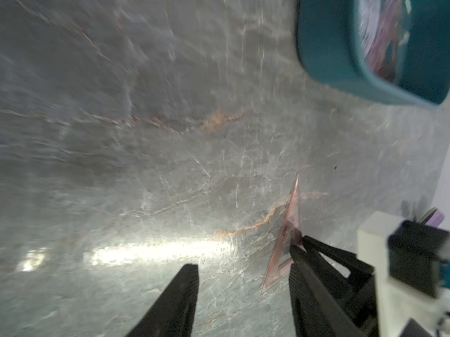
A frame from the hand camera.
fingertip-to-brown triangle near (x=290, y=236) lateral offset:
Right 0.06 metres.
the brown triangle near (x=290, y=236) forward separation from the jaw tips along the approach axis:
0.11 metres.
